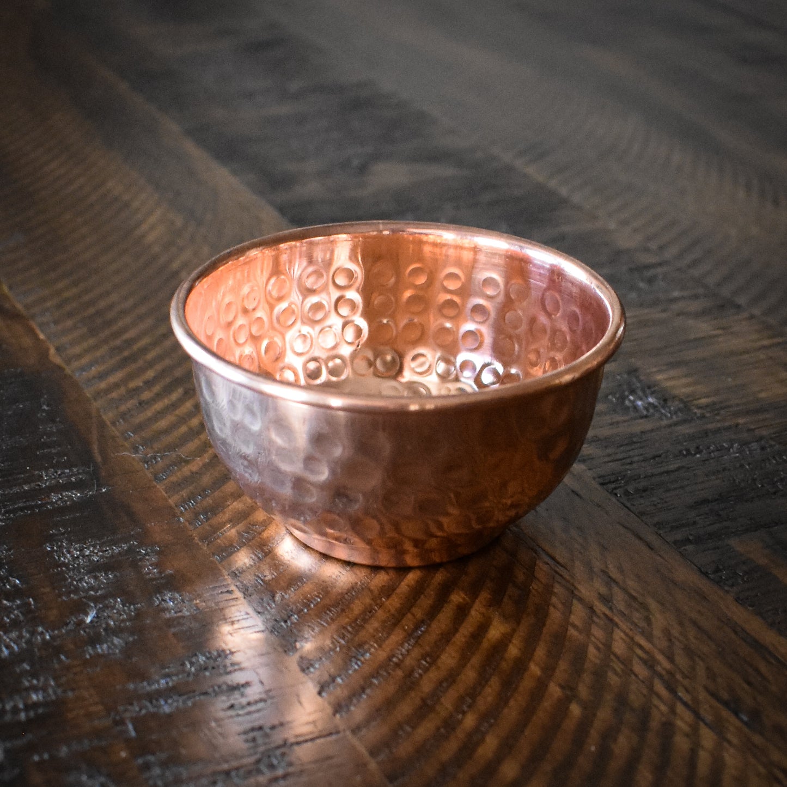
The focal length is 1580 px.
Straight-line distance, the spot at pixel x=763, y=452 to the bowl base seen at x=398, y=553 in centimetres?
12.4 centimeters
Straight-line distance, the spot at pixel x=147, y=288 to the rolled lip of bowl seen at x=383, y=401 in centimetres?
24.2 centimeters
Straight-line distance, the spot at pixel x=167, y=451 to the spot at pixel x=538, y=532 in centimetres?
11.1 centimeters
